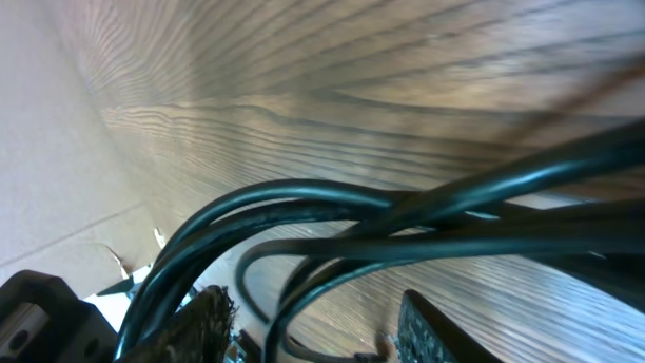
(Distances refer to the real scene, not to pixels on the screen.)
The spot at x=306, y=320 and the spot at x=500, y=275 sit about 20.1 cm from each other.
The spot at x=495, y=301 and the spot at x=506, y=308 sit about 0.4 cm from each other.
The spot at x=541, y=45 and the spot at x=19, y=232 sit about 92.1 cm from each other.
From the lens, the spot at x=506, y=308 is about 12.1 cm away.
The distance from the camera to the spot at x=541, y=45 is 7.9 cm.
When the spot at x=306, y=320 and the spot at x=455, y=112 are compared by camera distance, the farther is the spot at x=306, y=320.
